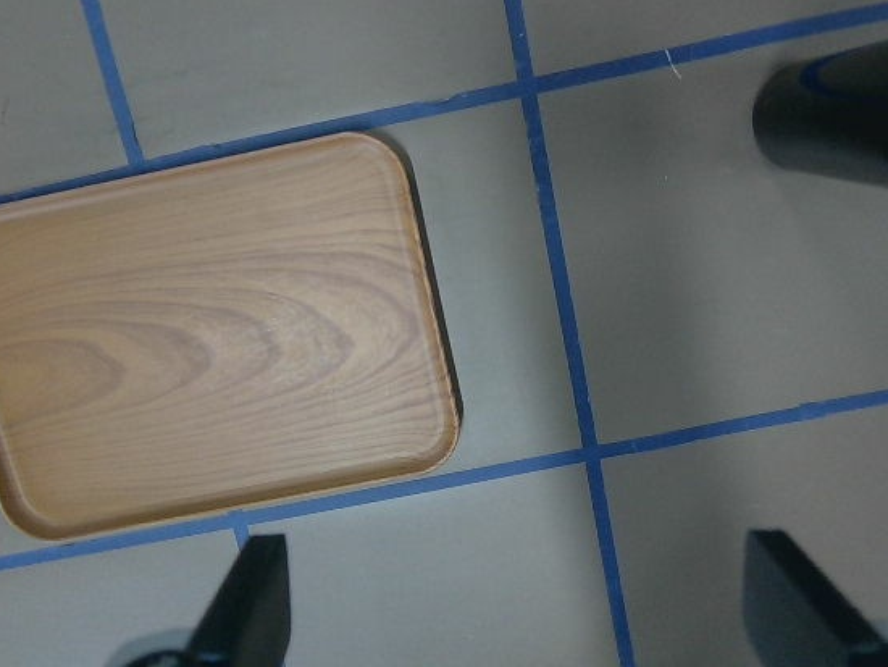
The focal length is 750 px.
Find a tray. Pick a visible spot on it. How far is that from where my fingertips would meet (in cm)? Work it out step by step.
Where the fingertips would meet: pixel (511, 550), depth ≈ 16.0 cm
Tray: pixel (202, 336), depth ≈ 47.7 cm
Forward = object depth - fingertip depth = 47.7 - 16.0 = 31.7 cm
Right of the fingertips ≈ -17.4 cm
Down from the fingertips ≈ -2.1 cm
Total distance = √(forward² + right² + down²) = √(31.7² + (-17.4)² + (-2.1)²) = 36.2 cm
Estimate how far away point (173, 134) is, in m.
0.45
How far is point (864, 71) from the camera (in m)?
0.34
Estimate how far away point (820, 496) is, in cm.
50.0
